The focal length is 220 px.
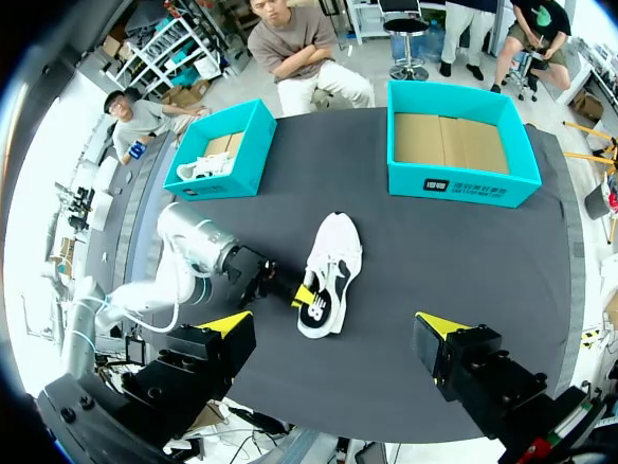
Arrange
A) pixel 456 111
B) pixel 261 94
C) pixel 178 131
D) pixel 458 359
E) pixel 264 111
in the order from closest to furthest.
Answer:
1. pixel 458 359
2. pixel 456 111
3. pixel 264 111
4. pixel 178 131
5. pixel 261 94

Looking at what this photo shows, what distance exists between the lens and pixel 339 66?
1102 mm

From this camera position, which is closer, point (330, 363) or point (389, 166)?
point (389, 166)

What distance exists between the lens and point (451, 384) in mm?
62

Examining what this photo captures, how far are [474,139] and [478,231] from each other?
291 millimetres

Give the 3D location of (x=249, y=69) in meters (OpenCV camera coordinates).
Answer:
(-0.947, -2.340, 2.518)

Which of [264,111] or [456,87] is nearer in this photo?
[456,87]

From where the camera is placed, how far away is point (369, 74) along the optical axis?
173.5 centimetres

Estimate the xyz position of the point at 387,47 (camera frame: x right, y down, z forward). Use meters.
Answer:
(0.835, -2.188, 1.812)

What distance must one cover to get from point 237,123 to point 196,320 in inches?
28.51

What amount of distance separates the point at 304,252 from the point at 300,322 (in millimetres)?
189

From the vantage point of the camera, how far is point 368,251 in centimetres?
51.3

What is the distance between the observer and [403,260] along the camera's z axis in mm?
478

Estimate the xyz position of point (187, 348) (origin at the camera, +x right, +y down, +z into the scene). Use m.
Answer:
(-0.049, 0.045, 0.070)

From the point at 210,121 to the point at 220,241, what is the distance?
0.604 m

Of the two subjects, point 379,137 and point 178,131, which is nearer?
point 379,137

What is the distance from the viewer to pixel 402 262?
1.566 ft

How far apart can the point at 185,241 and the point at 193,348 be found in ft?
1.325

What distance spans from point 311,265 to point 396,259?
0.198 m

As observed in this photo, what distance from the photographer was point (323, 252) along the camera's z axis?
471mm

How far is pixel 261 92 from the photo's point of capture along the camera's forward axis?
216.6 centimetres

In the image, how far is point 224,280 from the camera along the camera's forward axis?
63.7 centimetres

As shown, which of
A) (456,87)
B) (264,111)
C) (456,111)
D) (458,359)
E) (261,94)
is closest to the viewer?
(458,359)
